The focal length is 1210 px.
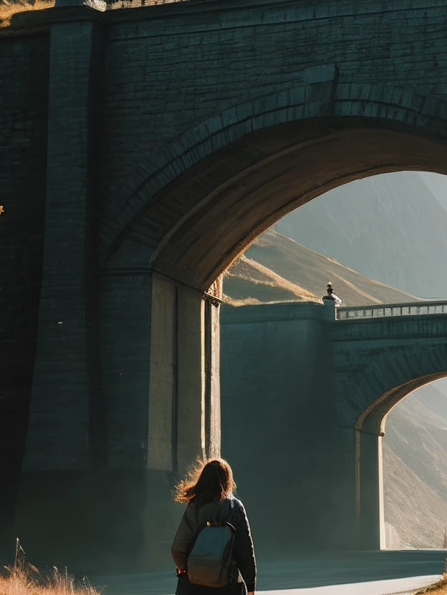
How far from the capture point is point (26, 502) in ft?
77.7

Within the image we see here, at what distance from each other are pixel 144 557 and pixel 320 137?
9009 mm

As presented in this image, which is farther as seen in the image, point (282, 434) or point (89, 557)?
point (282, 434)

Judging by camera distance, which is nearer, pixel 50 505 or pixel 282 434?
pixel 50 505

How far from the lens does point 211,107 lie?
2396cm

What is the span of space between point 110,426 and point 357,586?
6163 mm

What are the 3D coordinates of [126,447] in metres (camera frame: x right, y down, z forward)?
(-1.92, 2.98, 24.14)

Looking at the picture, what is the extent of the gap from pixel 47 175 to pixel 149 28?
12.1ft

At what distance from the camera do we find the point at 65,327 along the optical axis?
24.0 m

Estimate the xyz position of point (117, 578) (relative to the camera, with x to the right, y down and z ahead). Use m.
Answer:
(-1.91, 5.06, 21.92)

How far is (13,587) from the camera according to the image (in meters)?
13.1

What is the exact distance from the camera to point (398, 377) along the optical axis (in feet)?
136

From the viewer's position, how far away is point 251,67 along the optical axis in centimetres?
2382

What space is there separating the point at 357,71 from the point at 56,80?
248 inches

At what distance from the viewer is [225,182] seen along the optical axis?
24.7m

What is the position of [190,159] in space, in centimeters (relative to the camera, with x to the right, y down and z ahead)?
(-65, -273, 2391)

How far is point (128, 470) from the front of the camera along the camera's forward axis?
2405 cm

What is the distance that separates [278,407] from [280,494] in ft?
10.00

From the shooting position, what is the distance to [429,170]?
87.4 feet

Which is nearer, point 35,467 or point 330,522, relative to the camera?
point 35,467

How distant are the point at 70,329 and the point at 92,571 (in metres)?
4.70
